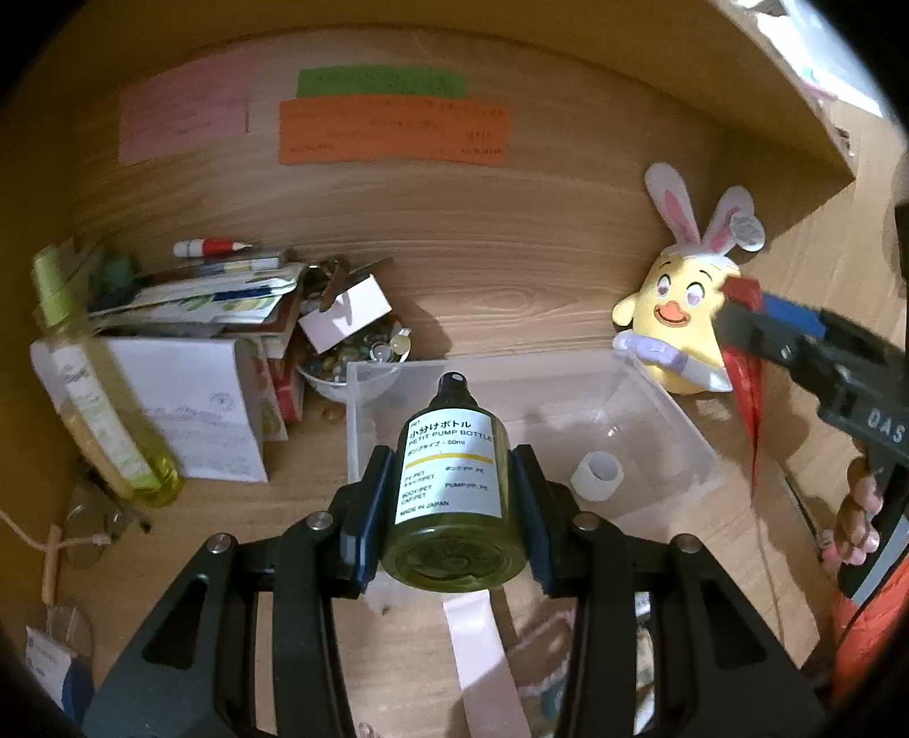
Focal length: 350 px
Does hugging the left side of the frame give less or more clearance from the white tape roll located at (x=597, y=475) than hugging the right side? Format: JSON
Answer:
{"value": "more"}
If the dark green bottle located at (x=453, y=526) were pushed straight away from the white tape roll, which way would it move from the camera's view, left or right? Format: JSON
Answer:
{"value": "left"}
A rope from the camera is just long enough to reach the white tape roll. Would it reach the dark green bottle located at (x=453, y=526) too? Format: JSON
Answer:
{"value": "yes"}
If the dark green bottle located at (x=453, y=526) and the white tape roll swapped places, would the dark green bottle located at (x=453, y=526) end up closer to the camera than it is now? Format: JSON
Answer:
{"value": "no"}
